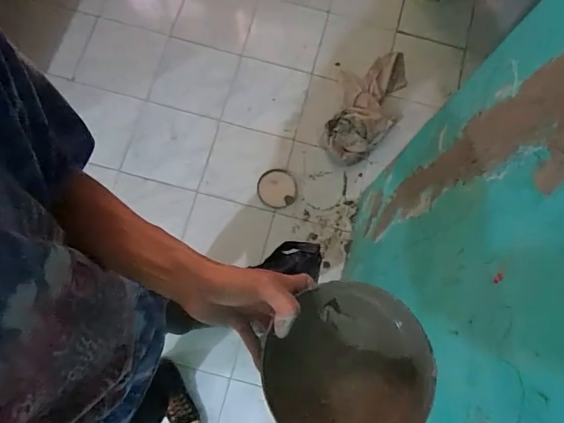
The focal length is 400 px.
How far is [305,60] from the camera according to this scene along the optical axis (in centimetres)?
169.6

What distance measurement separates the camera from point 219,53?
1565mm

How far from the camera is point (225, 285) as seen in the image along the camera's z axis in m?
0.36

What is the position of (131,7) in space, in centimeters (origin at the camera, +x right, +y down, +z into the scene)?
(-68.3, -92.6, 182.3)

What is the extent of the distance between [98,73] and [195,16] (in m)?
0.55

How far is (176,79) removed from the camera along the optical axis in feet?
5.10

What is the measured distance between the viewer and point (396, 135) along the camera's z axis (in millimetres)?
1670

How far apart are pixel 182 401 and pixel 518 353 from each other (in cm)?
112.7

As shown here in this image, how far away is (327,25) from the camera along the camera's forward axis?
1639 mm

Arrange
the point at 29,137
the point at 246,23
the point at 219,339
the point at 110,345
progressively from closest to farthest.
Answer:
the point at 29,137 → the point at 110,345 → the point at 219,339 → the point at 246,23

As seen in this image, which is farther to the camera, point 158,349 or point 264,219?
point 264,219

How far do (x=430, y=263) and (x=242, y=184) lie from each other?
0.94 m

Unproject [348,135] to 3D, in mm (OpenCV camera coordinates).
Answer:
(251, -287, 1499)

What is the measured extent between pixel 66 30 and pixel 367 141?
1.16 meters

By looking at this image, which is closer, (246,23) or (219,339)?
(219,339)

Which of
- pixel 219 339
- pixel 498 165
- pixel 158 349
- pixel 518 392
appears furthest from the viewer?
pixel 219 339

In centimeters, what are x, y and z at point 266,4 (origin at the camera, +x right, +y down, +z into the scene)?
(-6.4, -86.7, 167.7)

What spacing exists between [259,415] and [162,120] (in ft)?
3.56

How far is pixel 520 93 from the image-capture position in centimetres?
54.6

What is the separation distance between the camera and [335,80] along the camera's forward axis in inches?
61.51

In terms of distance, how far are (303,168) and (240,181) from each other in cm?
24.3

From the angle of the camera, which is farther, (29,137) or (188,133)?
(188,133)

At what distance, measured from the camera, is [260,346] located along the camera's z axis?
41.5 centimetres
